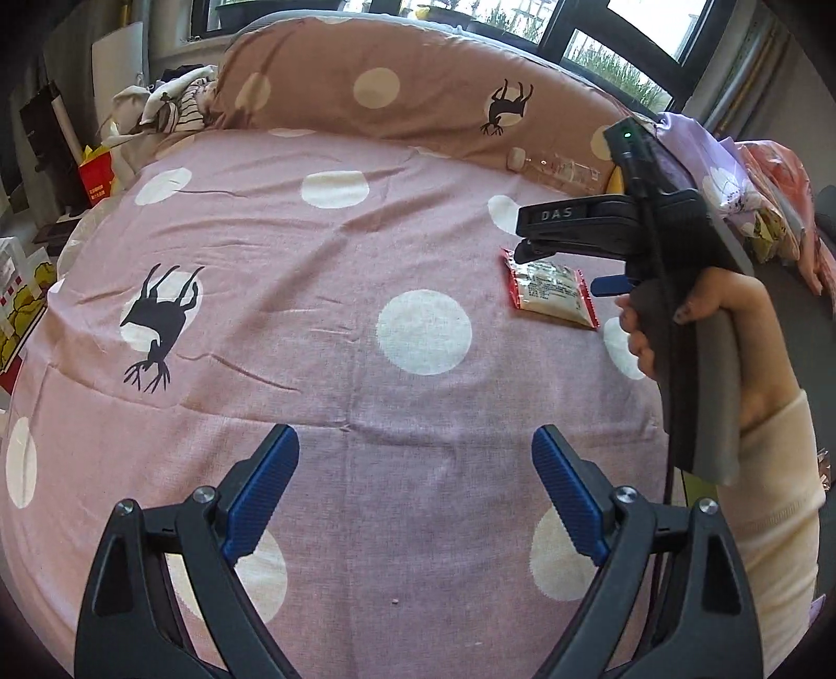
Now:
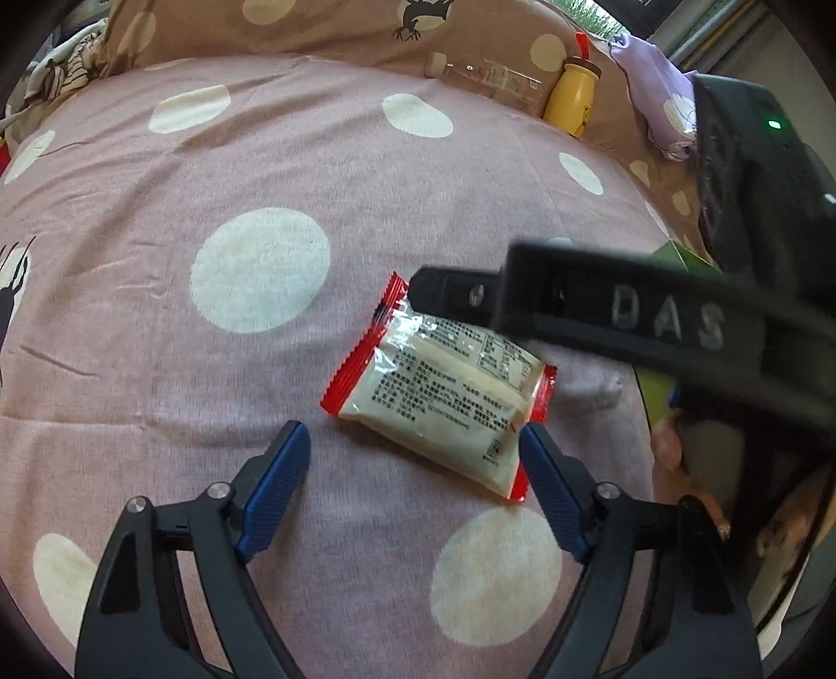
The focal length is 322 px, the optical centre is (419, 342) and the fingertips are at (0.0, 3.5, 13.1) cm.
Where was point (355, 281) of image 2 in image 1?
[488, 348]
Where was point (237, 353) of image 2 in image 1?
[417, 387]
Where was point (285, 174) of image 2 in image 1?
[431, 264]
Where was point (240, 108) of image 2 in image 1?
[384, 199]
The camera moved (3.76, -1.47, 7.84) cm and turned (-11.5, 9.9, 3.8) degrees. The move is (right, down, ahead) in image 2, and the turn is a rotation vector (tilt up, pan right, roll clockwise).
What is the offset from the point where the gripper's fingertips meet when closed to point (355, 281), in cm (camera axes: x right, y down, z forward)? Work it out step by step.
Same point in image 1: (488, 348)
Lens distortion: small
Corrected for the turn = (488, 348) rotated by (11.5, -9.9, -3.8) degrees = (430, 280)
Parallax in x = 430 - 355 = 75 px
Pixels from centre = 430 - 419 = 11 px
Depth = (focal length * move right - pixels from centre * move ahead) / parallax = (322 * 3.76 - 11 * 7.84) / 75 = (1210.72 - 86.24) / 75 = 1124.48 / 75 = 15.0 cm
Right of the camera = (x - centre x) * depth / focal length = (355 - 419) * 15.0 / 322 = -3.0 cm
Down from the camera = (y - centre y) * depth / focal length = (281 - 342) * 15.0 / 322 = -2.8 cm
From the fingertips = (right, down, depth) - fingertips = (-3.0, -2.8, 15.0) - (0.0, 3.5, 13.1) = (-3.0, -6.3, 1.9) cm
Is that point where the fingertips would close? no
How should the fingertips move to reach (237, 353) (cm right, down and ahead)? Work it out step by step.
Same point in image 1: (417, 387)
Lens distortion: too large to triangulate
Depth by eye: about 11.1 cm
Right of the camera: about -7.1 cm
Down from the camera: about 0.5 cm
From the fingertips = (right, down, depth) - fingertips = (-7.1, 0.5, 11.1) - (0.0, 3.5, 13.1) = (-7.1, -3.0, -2.0) cm
Is that point where the fingertips would close? no
